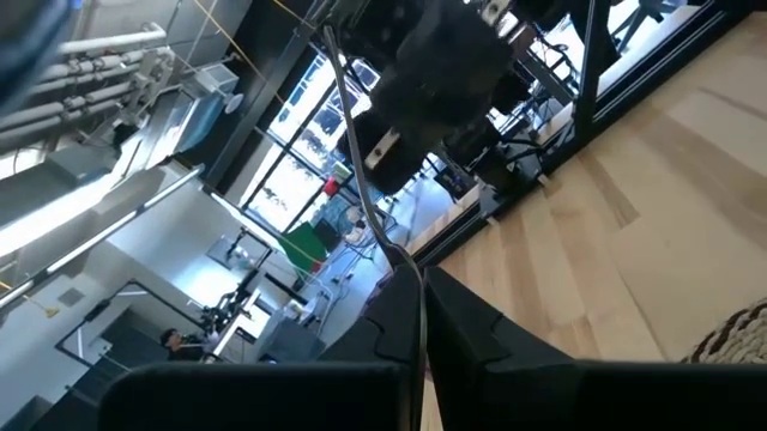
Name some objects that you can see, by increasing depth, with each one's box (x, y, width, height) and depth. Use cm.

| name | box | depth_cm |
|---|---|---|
| white ceiling pipe | [29, 65, 111, 31] | 315.6 |
| fluorescent ceiling light | [0, 175, 116, 81] | 322.9 |
| white ceiling pipe | [0, 83, 131, 46] | 329.9 |
| white ceiling pipe | [0, 99, 119, 45] | 330.6 |
| white ceiling pipe | [40, 50, 105, 33] | 345.1 |
| white ceiling pipe | [58, 23, 109, 32] | 372.9 |
| fluorescent ceiling light | [210, 193, 74, 60] | 529.9 |

